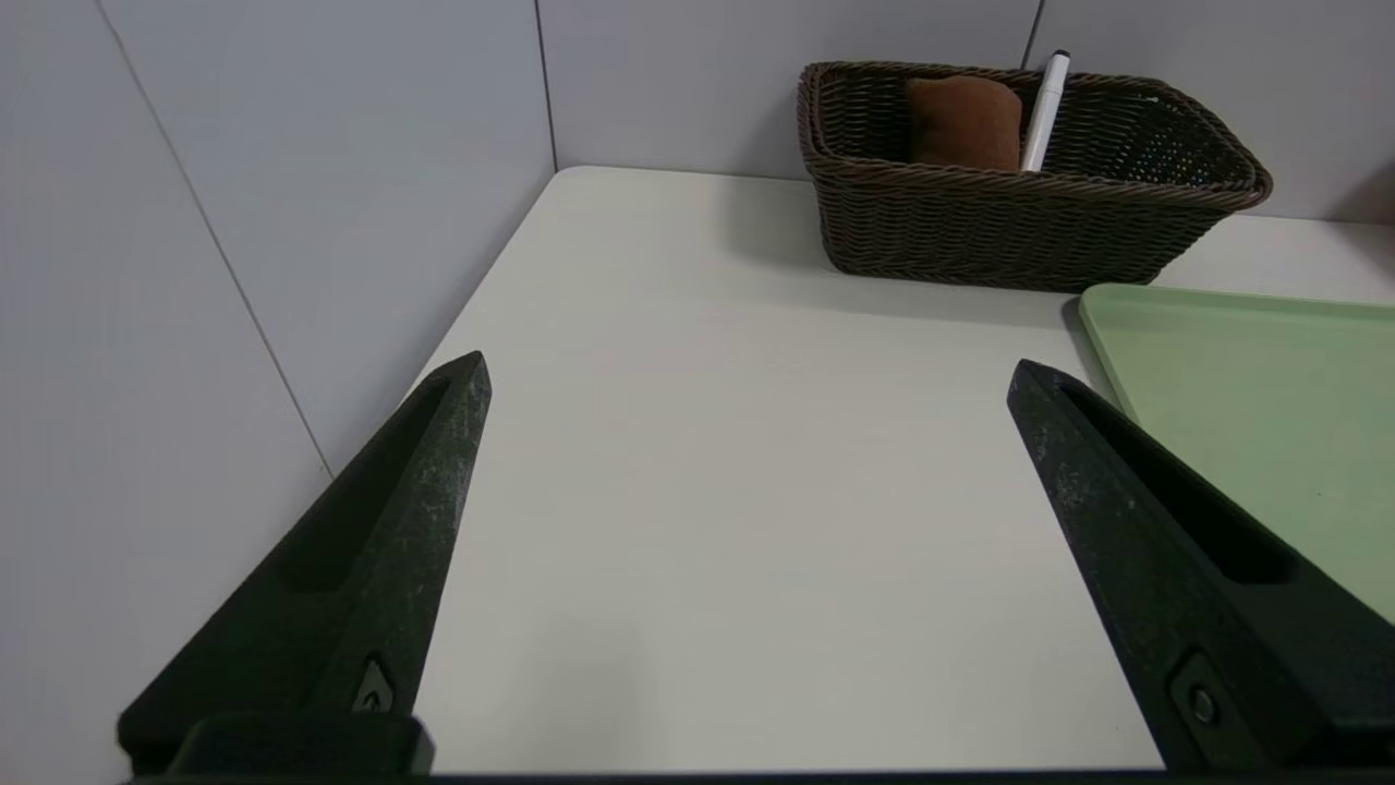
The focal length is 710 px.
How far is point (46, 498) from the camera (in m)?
0.226
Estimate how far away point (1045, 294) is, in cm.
51.2
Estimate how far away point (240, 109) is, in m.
0.287
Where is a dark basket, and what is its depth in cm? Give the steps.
Position in the image: (1014, 225)
Opposite edges: (807, 166), (1269, 194)
Size in the image = sqrt((1269 - 807)**2 + (194 - 166)**2) = 463 px
True size ~ 28.1 cm
Depth = focal length * true size / size in the image = 710 * 28.1 / 463 = 43.1 cm
